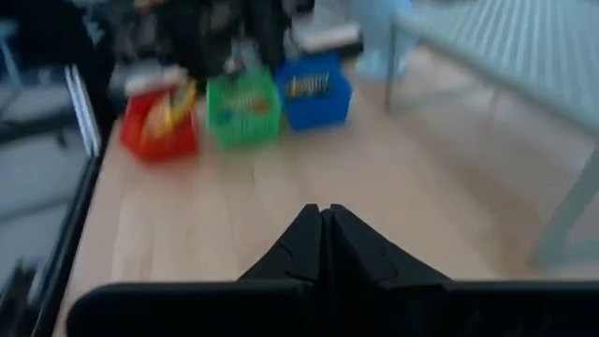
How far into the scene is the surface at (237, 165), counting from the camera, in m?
Somewhere near 0.457 meters.
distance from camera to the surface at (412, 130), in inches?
The camera is 18.5 inches from the surface at (412, 130).
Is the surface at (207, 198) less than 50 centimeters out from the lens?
Yes.
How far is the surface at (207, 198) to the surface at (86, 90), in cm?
roughly 34.7 centimeters
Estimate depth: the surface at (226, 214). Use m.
Approximately 0.385 meters.
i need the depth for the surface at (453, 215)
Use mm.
The camera is 343 millimeters from the surface at (453, 215).
